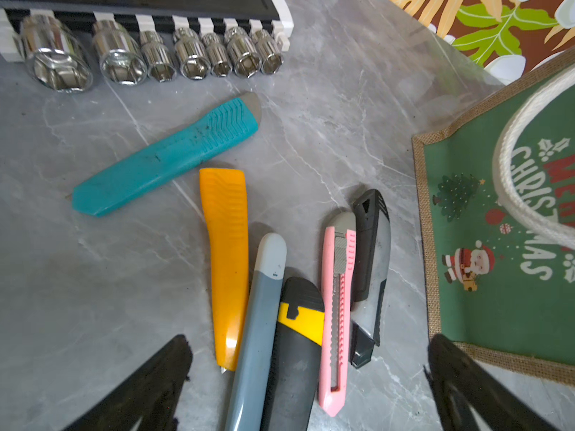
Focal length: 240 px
> What's the horizontal offset of the teal knife at pixel (229, 124) from the tool tip in this view? Reply in plain English.
Roughly 6.6 cm left for the teal knife at pixel (229, 124).
> With 27 cm more along my pointing direction, would I still be short of the teal knife at pixel (229, 124)?
No.
> What is the up/down distance the TCP must travel in the tool frame to align with the teal knife at pixel (229, 124)? Reply in plain English.
Target offset 5.8 cm up.
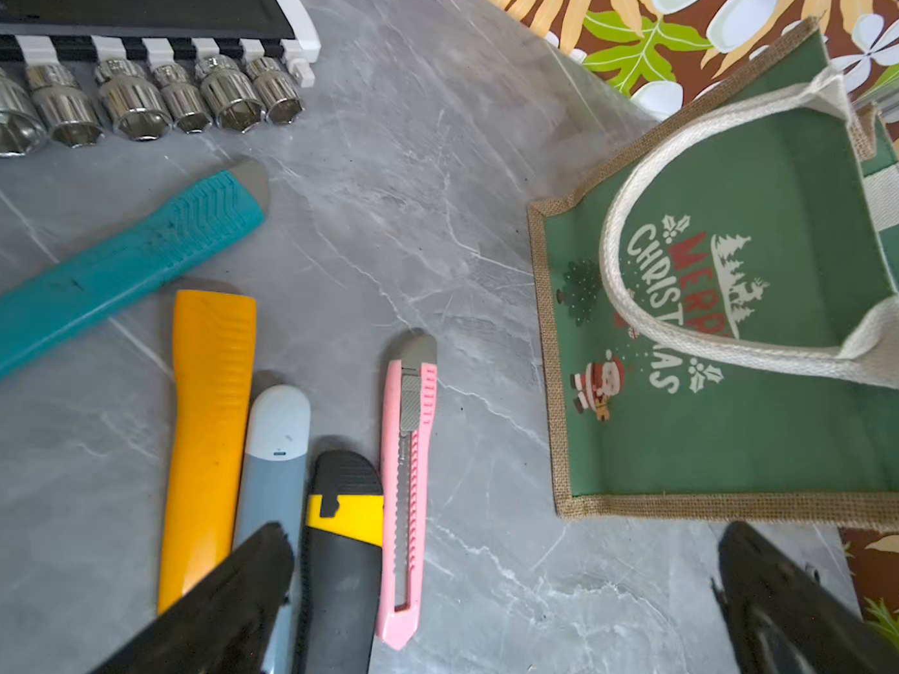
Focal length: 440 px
> What's the horizontal offset of the teal cutter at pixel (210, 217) from the tool tip in this view? Reply in plain English.
Roughly 15.1 cm left for the teal cutter.
> With 20 cm more along my pointing direction, would I still be short of the teal cutter?
No.
> What is the up/down distance the TCP must travel in the tool frame to align with the teal cutter? Reply in plain English.
Target offset 2.4 cm up.
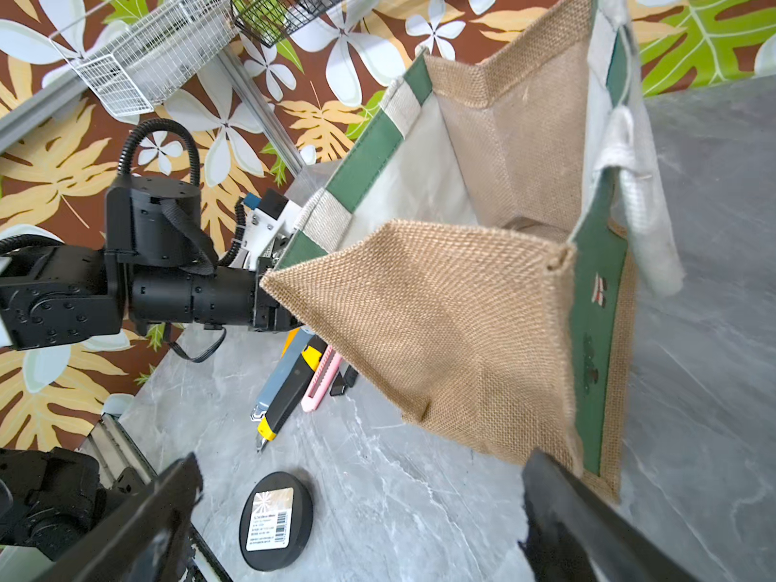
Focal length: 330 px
> What's the horizontal offset of the bag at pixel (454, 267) from the tool tip in this view? Reply in plain English.
Roughly 4.9 cm right for the bag.
> With 20 cm more along my pointing direction, would I still be short of the bag?
No.
> What is the up/down distance the TCP must travel in the tool frame to align with the bag? Reply in plain English.
Target offset 2.4 cm up.
